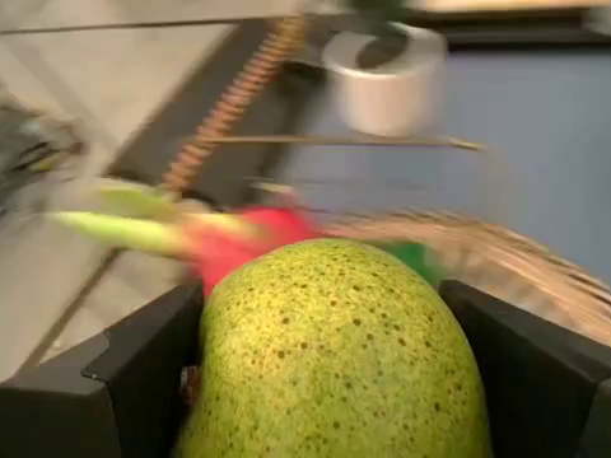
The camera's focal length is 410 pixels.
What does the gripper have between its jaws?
A speckled yellow-green pear

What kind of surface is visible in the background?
There is a blurry blue-grey surface with a dark edge, next to a pale tiled floor.

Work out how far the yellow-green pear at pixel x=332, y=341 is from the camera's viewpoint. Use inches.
Around 2.8 inches.

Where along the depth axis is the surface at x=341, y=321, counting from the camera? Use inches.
It's about 2.9 inches away.

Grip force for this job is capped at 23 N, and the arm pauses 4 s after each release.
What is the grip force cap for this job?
23 N

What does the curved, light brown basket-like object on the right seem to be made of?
It looks like woven wicker or a similar natural fibre.

